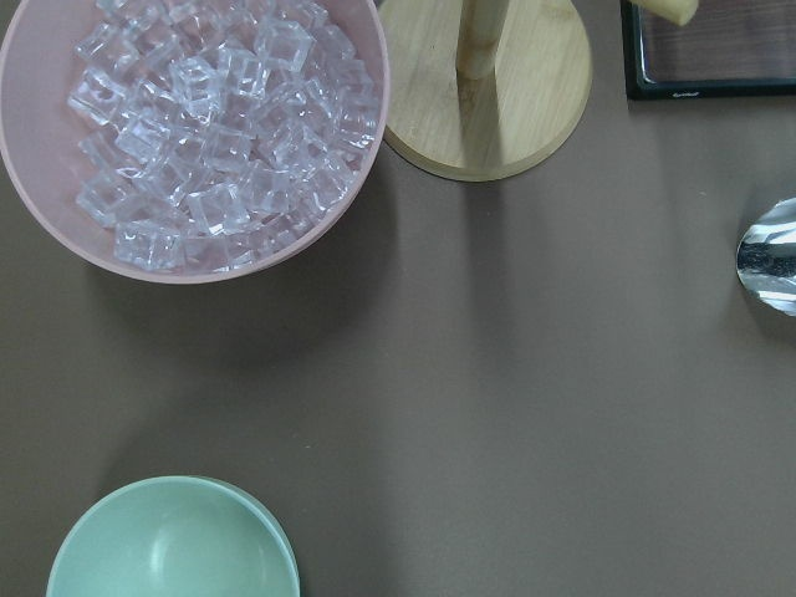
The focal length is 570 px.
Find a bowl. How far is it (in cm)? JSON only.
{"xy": [167, 535], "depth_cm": 36.0}
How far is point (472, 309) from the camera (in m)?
0.37
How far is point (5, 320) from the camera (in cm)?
37.5
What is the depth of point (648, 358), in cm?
36.2
